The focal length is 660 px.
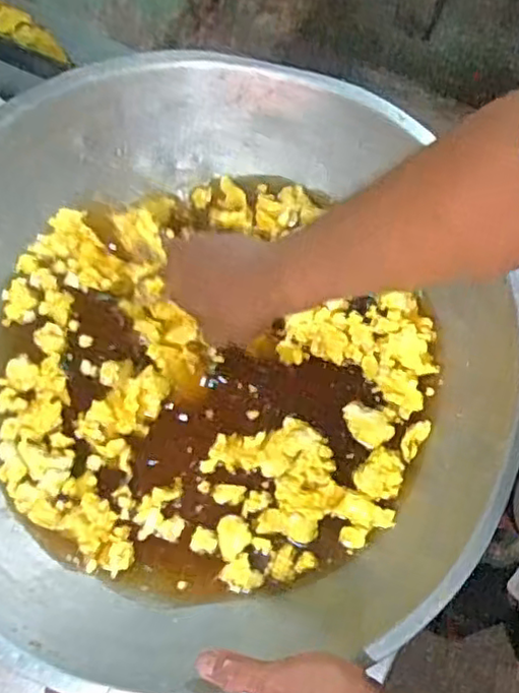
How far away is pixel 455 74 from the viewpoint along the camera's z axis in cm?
164.2

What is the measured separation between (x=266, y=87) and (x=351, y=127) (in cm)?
7.2

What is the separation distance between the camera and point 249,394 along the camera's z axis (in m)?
0.558

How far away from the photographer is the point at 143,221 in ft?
1.911

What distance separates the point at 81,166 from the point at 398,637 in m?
0.449

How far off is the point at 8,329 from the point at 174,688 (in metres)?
0.319

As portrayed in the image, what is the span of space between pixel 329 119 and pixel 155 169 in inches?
6.13

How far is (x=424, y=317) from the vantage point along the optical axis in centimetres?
55.5

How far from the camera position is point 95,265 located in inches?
23.86

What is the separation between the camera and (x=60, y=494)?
541 millimetres

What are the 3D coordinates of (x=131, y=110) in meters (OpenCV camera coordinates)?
(-0.092, -0.177, 0.582)

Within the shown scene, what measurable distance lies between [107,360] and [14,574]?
7.19 inches

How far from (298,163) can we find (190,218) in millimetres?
106

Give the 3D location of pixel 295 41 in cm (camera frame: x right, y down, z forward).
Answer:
(10.7, -70.6, 171.5)

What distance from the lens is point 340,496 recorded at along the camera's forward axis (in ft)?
1.709

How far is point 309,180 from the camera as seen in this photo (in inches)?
24.12

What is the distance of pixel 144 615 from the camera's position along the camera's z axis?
49.8cm

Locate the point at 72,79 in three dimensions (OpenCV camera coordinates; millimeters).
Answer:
(-130, -189, 561)
